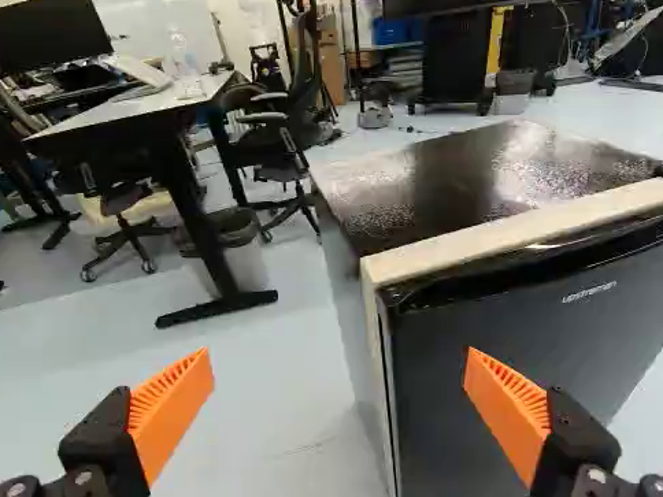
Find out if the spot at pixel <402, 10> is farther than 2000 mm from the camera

yep

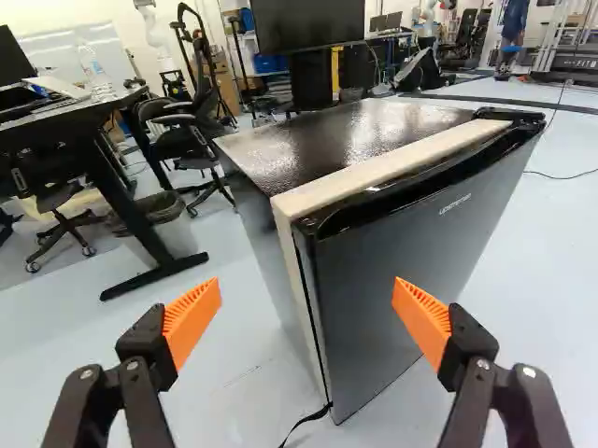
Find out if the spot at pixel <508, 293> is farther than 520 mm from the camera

yep

